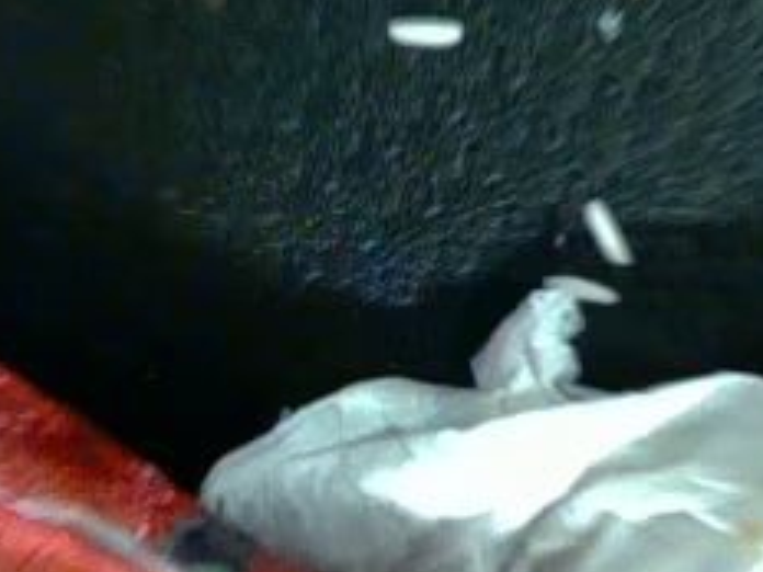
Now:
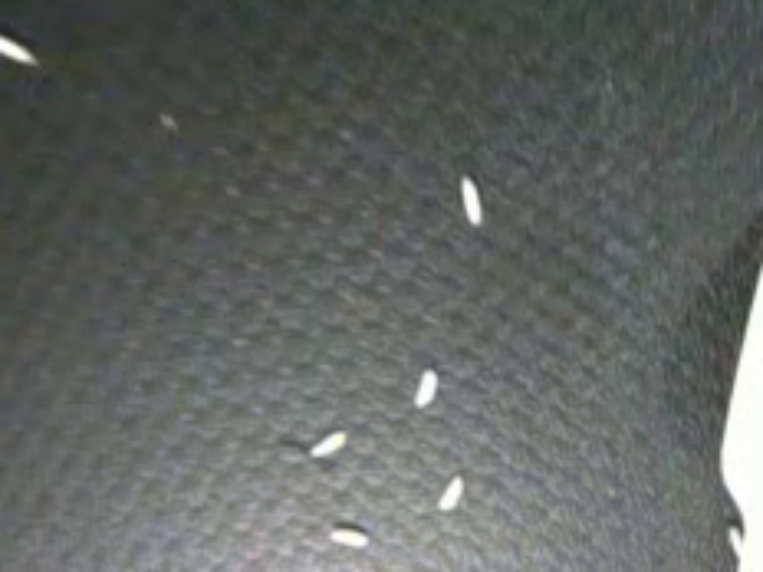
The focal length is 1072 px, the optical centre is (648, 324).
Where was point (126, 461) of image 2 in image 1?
out of view
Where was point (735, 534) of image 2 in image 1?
out of view
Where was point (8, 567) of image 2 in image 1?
out of view
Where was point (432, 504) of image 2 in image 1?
out of view
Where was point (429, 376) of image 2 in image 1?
out of view
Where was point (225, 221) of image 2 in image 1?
out of view
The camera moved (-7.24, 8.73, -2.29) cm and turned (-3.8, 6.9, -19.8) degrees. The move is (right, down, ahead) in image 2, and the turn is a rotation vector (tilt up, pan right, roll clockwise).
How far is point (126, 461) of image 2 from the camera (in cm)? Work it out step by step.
Same point in image 1: out of view, so can't triangulate
Depth ≈ 18.9 cm
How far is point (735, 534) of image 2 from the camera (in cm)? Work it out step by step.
Same point in image 1: out of view, so can't triangulate
Depth ≈ 19.3 cm
